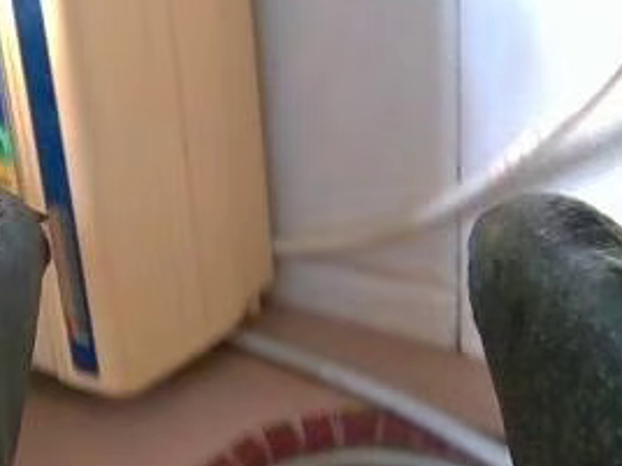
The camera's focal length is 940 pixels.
**Estimate the camera's range to the surface at (x=546, y=22).
Options: 0.445 m | 0.220 m | 0.902 m | 1.828 m**
0.445 m

**How much distance separates the camera from the surface at (x=421, y=54)?
Options: 0.488 m | 1.506 m | 0.857 m | 0.278 m**
0.488 m

**what depth is the surface at (x=458, y=3) at
Options: 0.468 m | 1.017 m**
0.468 m

**Compare the depth of the surface at (x=365, y=61) and the surface at (x=49, y=8). Which is farther?
Options: the surface at (x=49, y=8) | the surface at (x=365, y=61)**
the surface at (x=365, y=61)

**Looking at this photo, what's the depth of the surface at (x=458, y=413)?
Options: 0.673 m | 0.474 m | 0.335 m | 0.953 m**
0.474 m

